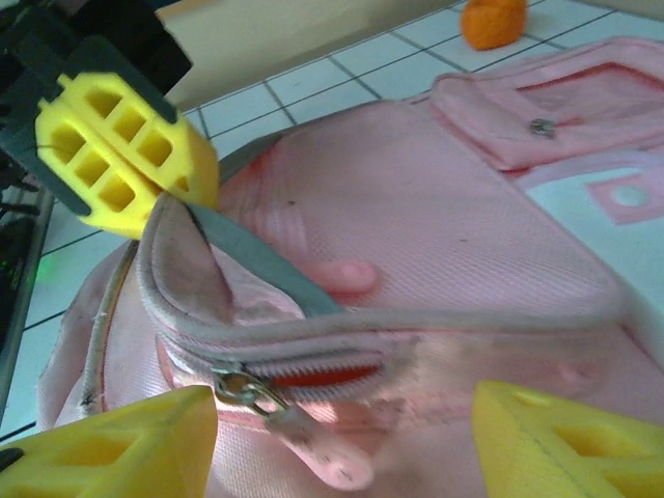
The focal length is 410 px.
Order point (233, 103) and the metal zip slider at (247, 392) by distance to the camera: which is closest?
metal zip slider at (247, 392)
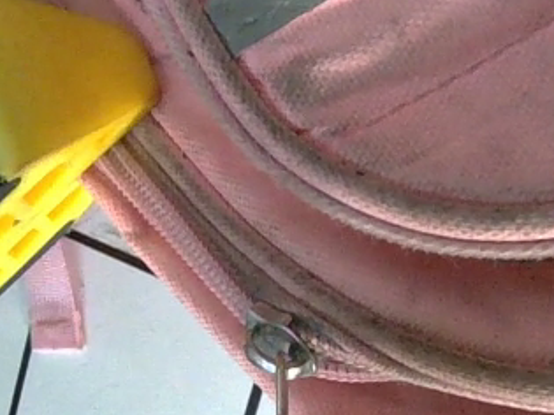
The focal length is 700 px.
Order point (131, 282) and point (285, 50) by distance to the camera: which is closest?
point (285, 50)
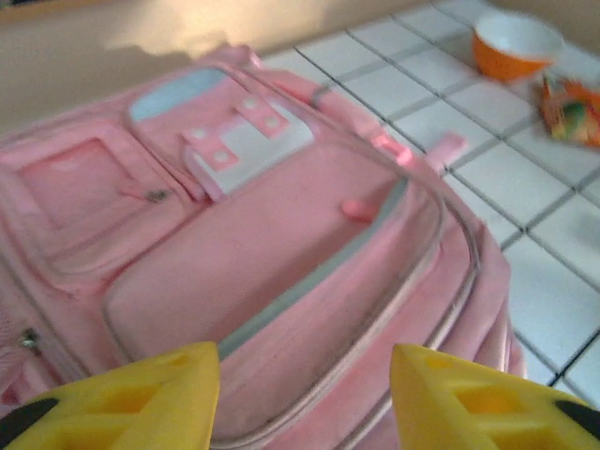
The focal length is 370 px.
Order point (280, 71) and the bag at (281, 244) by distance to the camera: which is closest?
bag at (281, 244)
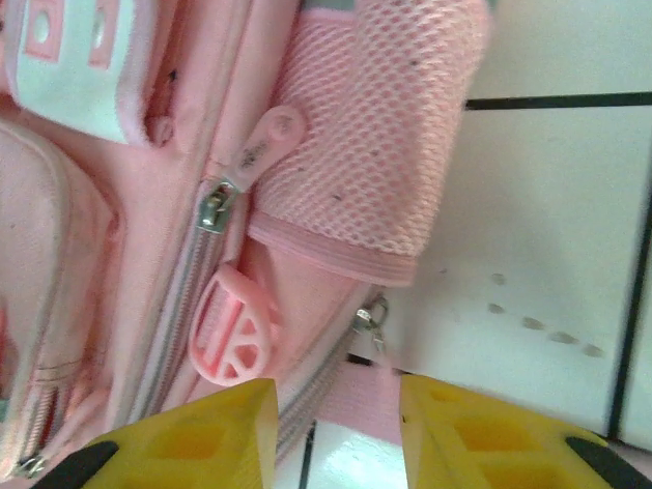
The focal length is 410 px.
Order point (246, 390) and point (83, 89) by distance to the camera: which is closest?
point (246, 390)
